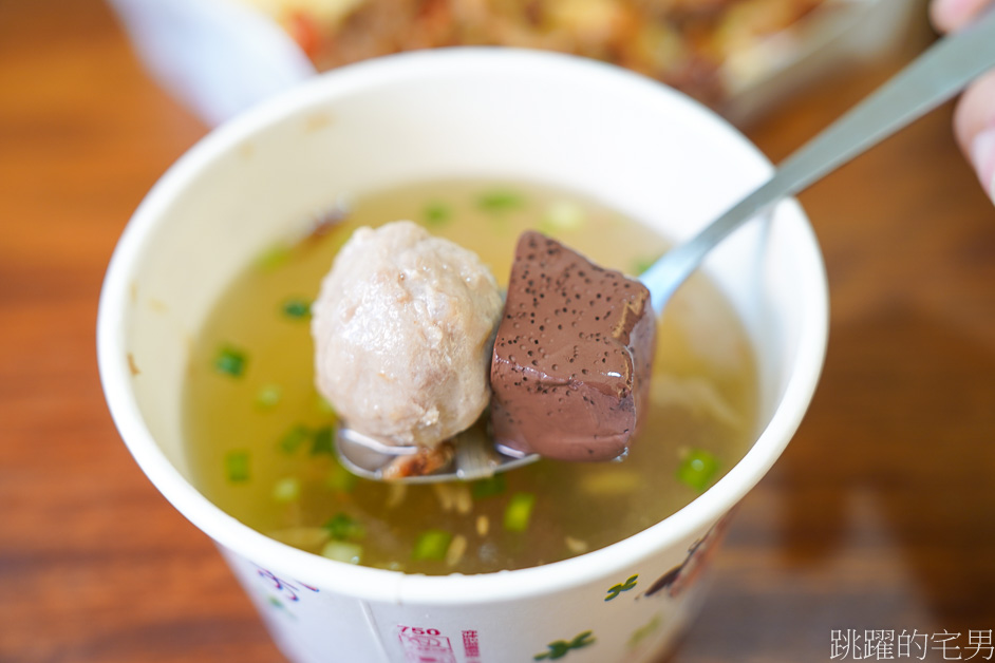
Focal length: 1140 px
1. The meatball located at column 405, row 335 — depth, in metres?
0.207 meters.
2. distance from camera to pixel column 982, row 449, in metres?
0.270 meters.
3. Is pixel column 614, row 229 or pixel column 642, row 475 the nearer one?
Pixel column 642, row 475.
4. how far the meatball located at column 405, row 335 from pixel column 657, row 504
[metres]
0.068 meters.
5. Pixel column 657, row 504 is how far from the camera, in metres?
0.236 meters.
